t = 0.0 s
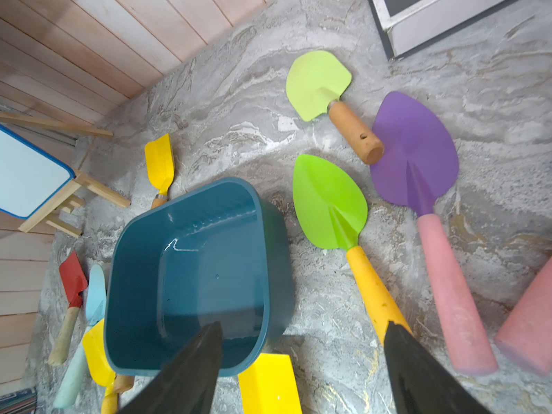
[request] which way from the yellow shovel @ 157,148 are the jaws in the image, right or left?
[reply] right
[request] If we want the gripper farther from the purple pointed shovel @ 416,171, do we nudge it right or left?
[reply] left
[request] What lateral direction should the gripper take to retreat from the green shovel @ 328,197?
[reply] left
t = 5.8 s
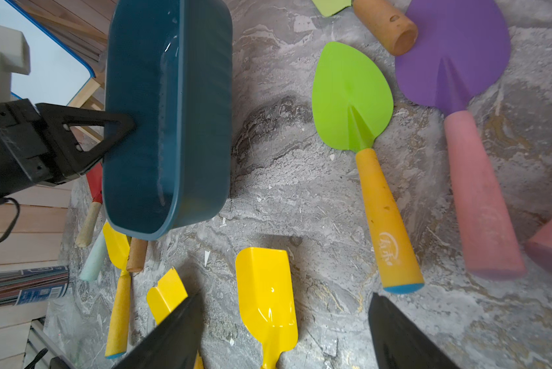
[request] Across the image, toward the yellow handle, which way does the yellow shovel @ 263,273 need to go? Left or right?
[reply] right
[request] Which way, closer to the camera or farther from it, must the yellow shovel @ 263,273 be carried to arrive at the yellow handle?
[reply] closer
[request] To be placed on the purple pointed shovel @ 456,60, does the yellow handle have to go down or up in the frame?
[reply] up
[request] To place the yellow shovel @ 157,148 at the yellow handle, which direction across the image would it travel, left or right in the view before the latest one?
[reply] right
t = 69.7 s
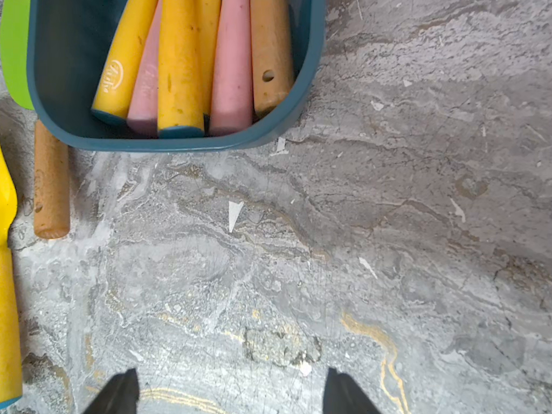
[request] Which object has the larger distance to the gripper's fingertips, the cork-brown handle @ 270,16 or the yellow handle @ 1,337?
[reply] the yellow handle
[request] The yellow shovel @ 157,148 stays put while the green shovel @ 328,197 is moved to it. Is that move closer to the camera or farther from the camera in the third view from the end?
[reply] farther
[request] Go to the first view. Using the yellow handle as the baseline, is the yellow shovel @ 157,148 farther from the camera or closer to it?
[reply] farther
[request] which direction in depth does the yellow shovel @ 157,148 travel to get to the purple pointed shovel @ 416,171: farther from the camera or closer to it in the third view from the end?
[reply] closer
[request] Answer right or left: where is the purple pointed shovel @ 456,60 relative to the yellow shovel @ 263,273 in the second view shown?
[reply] right
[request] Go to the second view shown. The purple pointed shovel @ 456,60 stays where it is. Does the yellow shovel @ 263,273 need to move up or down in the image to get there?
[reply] up
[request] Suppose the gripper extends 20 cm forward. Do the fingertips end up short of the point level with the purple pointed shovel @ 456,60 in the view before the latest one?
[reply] no
